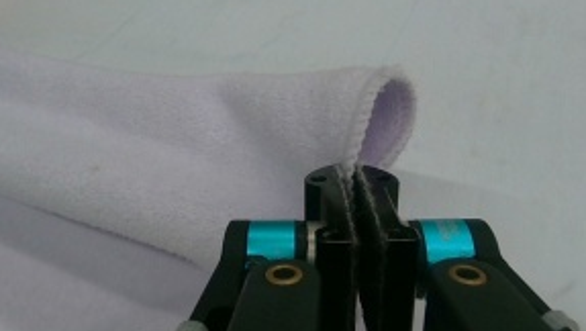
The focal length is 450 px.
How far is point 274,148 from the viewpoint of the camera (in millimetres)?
152

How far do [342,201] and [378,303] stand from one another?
2.3 cm

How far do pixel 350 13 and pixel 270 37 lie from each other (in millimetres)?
51

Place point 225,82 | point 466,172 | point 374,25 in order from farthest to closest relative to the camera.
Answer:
1. point 374,25
2. point 466,172
3. point 225,82

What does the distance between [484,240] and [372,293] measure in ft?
0.073

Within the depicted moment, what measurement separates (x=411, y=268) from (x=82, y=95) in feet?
0.500

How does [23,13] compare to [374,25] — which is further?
[23,13]

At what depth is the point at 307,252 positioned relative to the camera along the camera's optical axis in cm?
8.0

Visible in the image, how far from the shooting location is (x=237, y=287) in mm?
73

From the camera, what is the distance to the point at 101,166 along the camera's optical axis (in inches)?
6.49

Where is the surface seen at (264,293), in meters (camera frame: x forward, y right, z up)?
(0.064, -0.004, -0.019)

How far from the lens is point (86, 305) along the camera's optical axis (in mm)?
175

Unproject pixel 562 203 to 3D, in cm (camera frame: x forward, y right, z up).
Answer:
(16.0, 9.9, -1.4)

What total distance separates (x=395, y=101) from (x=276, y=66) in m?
0.120

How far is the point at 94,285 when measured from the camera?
17.9 cm

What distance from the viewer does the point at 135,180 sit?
16.5 cm

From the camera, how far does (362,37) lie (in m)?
0.254

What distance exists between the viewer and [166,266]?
174 millimetres

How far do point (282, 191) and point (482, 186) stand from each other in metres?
0.081

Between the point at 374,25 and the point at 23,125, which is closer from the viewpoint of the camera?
the point at 23,125

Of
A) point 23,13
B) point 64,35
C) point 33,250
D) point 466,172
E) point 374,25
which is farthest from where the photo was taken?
point 23,13

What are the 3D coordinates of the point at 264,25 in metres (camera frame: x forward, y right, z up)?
(0.287, -0.018, 0.089)

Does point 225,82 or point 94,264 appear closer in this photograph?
point 225,82
